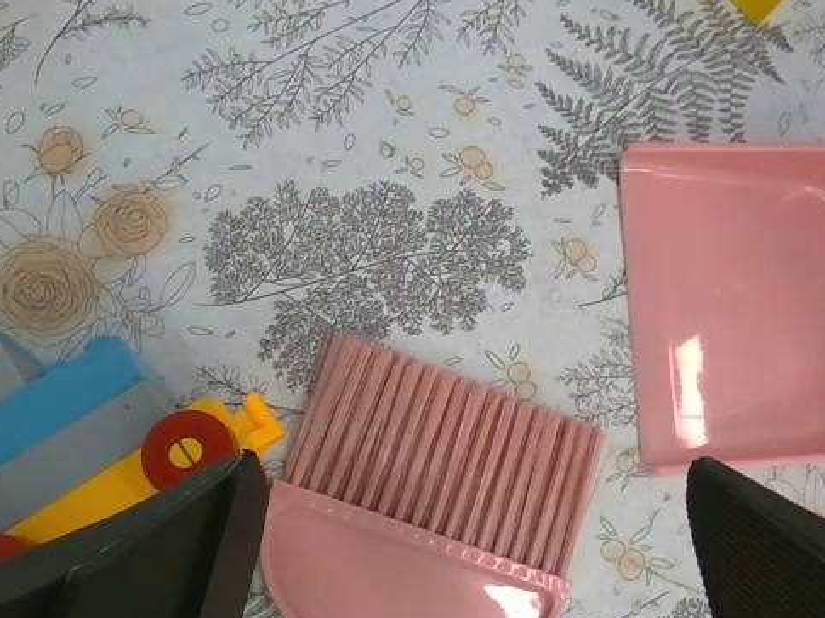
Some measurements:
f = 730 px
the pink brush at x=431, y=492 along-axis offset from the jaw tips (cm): 7
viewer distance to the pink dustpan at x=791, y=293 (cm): 34
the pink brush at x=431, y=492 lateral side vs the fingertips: left
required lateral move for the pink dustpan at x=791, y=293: right
